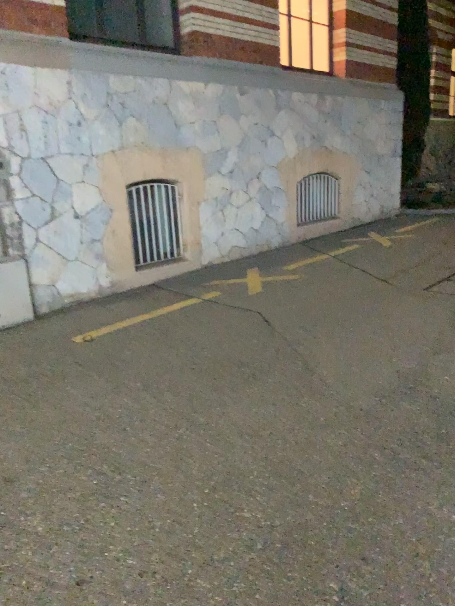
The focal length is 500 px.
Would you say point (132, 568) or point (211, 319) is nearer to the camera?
point (132, 568)

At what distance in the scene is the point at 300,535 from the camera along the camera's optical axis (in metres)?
2.07

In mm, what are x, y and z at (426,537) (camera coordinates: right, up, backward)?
(804, -969, -2020)

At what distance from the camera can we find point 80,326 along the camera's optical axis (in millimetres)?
4953

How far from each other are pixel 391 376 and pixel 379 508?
136 centimetres

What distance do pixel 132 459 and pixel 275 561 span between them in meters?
1.00

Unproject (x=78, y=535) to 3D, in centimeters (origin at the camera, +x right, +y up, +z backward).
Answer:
(-63, -102, -215)

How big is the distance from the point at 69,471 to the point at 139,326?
87.3 inches

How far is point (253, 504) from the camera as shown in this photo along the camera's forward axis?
2.27m

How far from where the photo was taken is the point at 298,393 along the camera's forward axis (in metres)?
3.28

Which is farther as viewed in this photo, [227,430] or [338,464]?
[227,430]

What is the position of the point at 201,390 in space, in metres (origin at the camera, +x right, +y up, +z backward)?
(-0.17, -0.63, -3.37)

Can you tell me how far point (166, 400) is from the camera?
10.7 feet

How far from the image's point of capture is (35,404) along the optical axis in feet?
10.9

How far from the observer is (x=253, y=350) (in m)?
3.99

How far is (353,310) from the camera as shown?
15.4 feet

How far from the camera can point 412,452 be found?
2.57 meters

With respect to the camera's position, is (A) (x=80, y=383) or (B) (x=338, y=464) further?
(A) (x=80, y=383)

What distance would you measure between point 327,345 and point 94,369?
5.97 ft

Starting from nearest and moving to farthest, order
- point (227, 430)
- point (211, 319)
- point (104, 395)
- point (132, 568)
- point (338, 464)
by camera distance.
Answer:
point (132, 568) → point (338, 464) → point (227, 430) → point (104, 395) → point (211, 319)

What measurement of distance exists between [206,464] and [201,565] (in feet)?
2.13

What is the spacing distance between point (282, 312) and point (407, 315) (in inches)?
44.4

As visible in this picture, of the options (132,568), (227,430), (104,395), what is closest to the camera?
(132,568)
